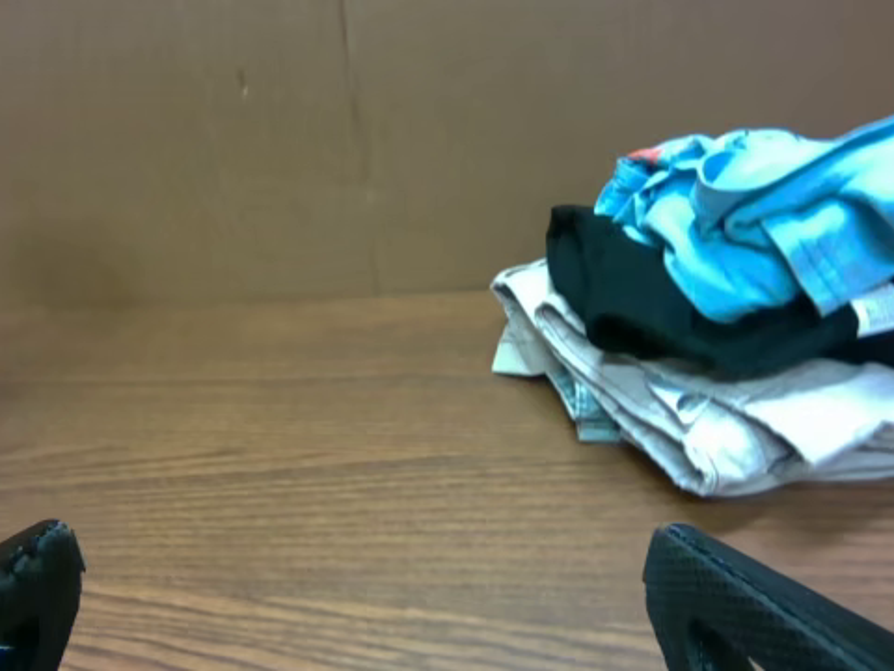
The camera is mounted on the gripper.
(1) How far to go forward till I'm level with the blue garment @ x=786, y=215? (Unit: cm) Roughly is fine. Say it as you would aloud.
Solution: twenty-two centimetres
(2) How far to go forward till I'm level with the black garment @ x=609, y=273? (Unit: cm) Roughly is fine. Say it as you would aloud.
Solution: twenty-seven centimetres
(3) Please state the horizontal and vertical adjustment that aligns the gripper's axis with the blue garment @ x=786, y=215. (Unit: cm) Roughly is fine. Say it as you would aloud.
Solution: twenty-one centimetres to the right and zero centimetres up
